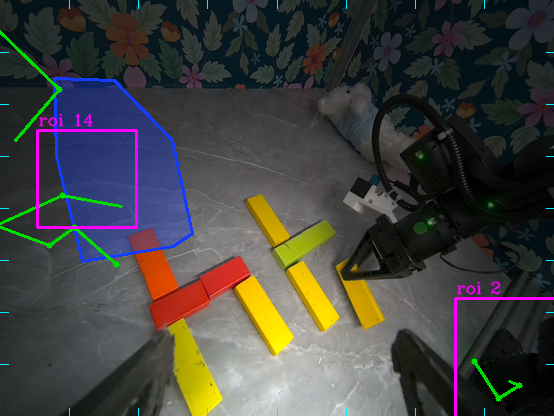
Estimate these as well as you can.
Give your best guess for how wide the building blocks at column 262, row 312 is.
1.3 inches

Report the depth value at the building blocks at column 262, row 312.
11.6 inches

